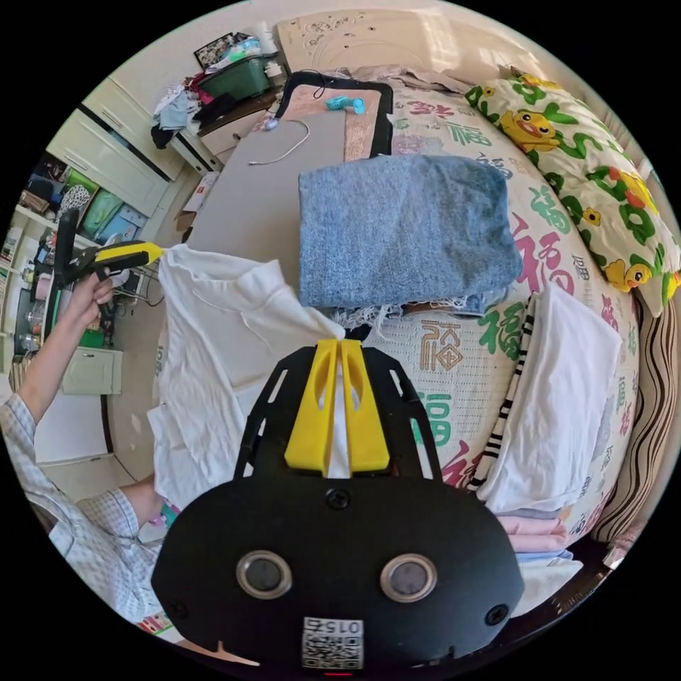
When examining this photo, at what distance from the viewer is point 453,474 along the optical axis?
0.575 feet

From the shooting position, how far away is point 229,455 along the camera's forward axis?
8.34 inches

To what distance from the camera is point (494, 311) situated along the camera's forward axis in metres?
0.179

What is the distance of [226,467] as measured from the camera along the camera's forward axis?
21.1cm

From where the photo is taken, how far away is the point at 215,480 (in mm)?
210
